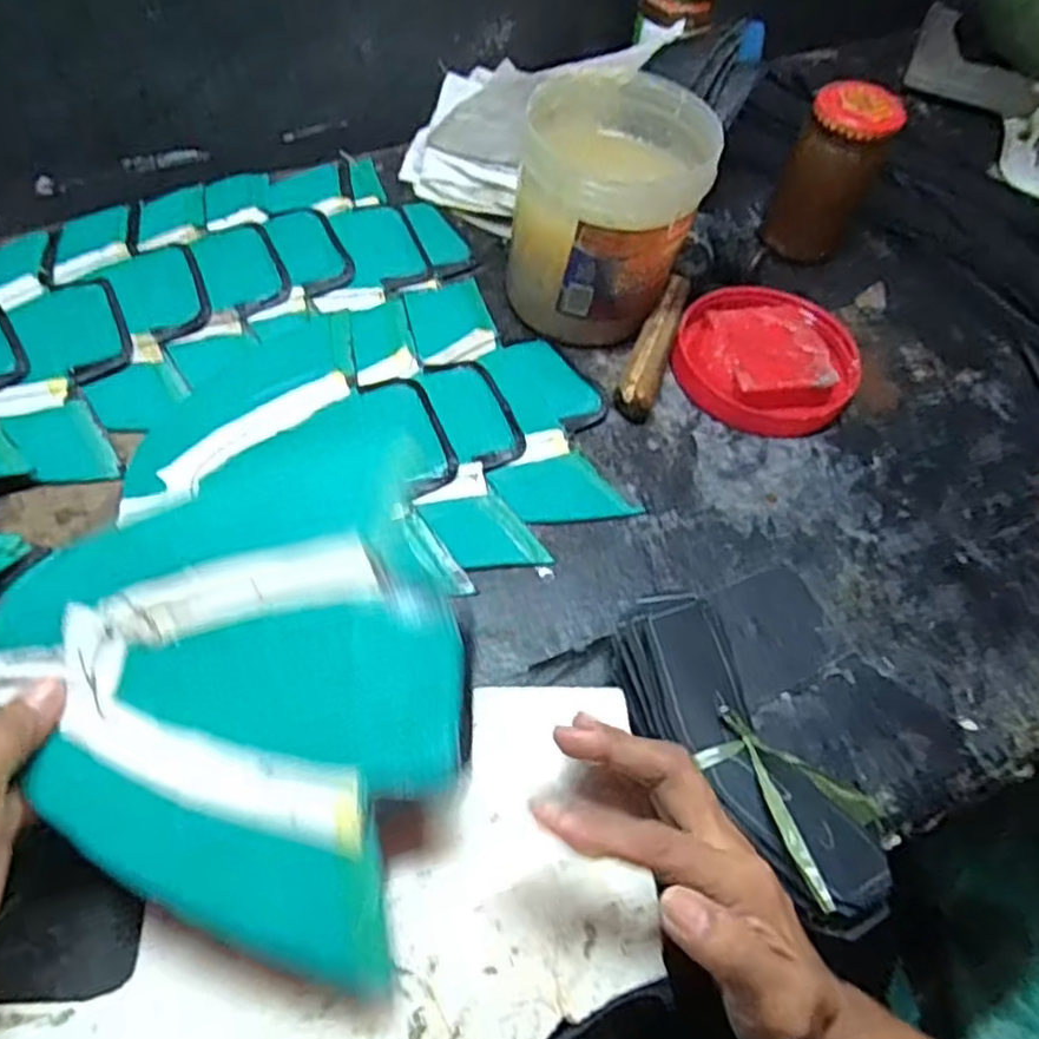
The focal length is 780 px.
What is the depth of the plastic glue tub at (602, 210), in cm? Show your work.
Edges: (613, 74), (613, 346)
True size ~ 18.2 cm
Size in pixels = 346 - 74 = 272 px
Depth = focal length * true size / size in pixels = 780 * 18.2 / 272 = 52.2 cm
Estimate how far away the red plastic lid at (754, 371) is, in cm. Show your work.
Edges: (670, 362), (861, 362)
True size ~ 13.1 cm
Size in pixels = 861 - 670 = 191 px
Depth = focal length * true size / size in pixels = 780 * 13.1 / 191 = 53.5 cm
